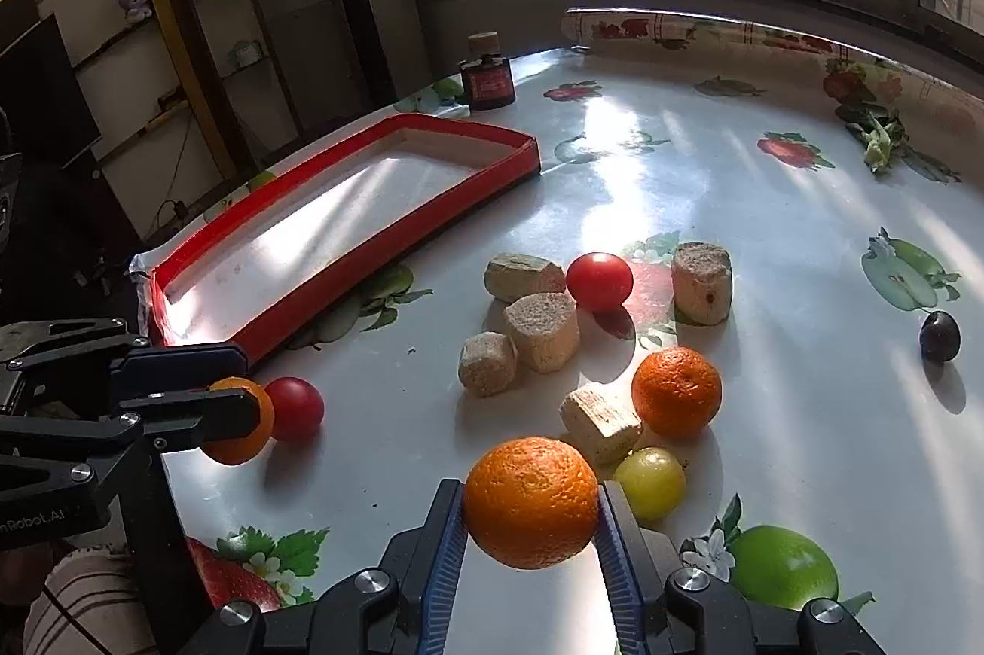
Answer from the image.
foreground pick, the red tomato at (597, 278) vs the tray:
red tomato
